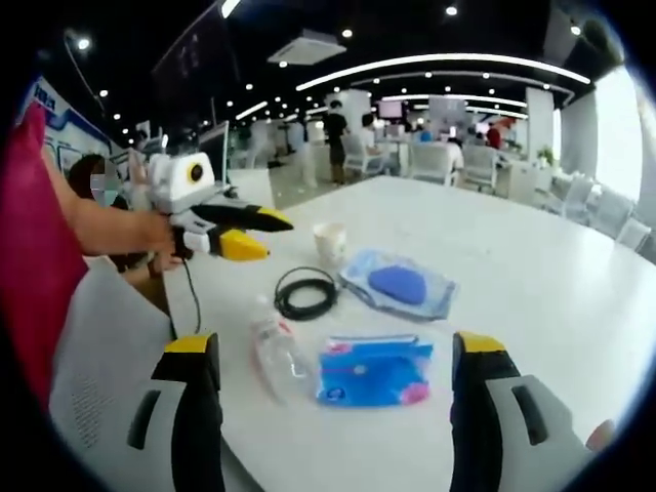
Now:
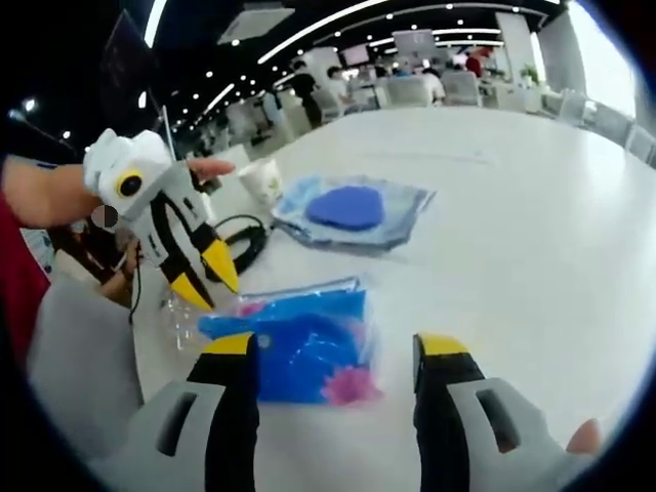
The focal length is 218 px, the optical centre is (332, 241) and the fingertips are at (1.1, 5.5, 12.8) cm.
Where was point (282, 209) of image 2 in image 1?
[349, 272]
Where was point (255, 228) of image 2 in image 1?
[326, 282]
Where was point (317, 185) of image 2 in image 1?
[374, 257]
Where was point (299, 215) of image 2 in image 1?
[364, 281]
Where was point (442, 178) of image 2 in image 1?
[463, 272]
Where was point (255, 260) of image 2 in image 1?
[331, 310]
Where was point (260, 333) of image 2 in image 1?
[358, 363]
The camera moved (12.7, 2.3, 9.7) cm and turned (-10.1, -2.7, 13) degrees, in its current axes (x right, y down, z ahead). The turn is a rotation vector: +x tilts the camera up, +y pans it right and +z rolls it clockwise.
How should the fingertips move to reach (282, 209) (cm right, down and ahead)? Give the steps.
Same point in image 1: (349, 272)
Lens distortion: small
With the camera's turn undone = (349, 272) rotated by (10.1, 2.7, -13) degrees = (361, 228)
Disparity in x = 361 - 282 = 79 px
Pixels from centre = 361 - 332 = 29 px
Depth = (focal length * move right - pixels from centre * move ahead) / disparity = (218 * 12.7 - 29 * 9.7) / 79 = (2768.6 - 281.3) / 79 = 2487.3 / 79 = 31.5 cm
Right of the camera: about -7.4 cm
Down from the camera: about -4.8 cm
Offset = (right, down, depth) - fingertips = (-7.4, -4.8, 31.5) - (1.1, 5.5, 12.8) = (-8.5, -10.3, 18.7) cm
Between the fingers? no
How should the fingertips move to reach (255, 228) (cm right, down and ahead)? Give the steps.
Same point in image 1: (326, 282)
Lens distortion: small
With the camera's turn undone = (326, 282) rotated by (10.1, 2.7, -13) degrees = (341, 243)
Disparity in x = 341 - 255 = 86 px
Pixels from centre = 341 - 332 = 9 px
Depth = (focal length * move right - pixels from centre * move ahead) / disparity = (218 * 12.7 - 9 * 9.7) / 86 = (2768.6 - 87.3) / 86 = 2681.3 / 86 = 31.2 cm
Right of the camera: about -11.5 cm
Down from the camera: about -2.1 cm
Offset = (right, down, depth) - fingertips = (-11.5, -2.1, 31.2) - (1.1, 5.5, 12.8) = (-12.6, -7.6, 18.4) cm
Between the fingers? no
